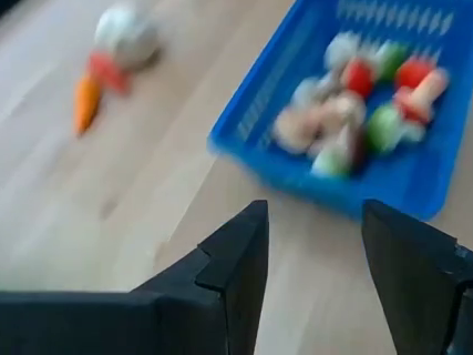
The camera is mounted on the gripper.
three-part end effector move to the orange carrot at 89,90: 16 cm left, 1 cm up, 18 cm forward
fingertip centering move for the white garlic-like bulb at 125,33: 13 cm left, 5 cm up
range to the blue basket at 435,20 from gripper tips: 19 cm
jaw tips to the white garlic-like bulb at 125,33 forward along the gripper's pointing direction: 19 cm
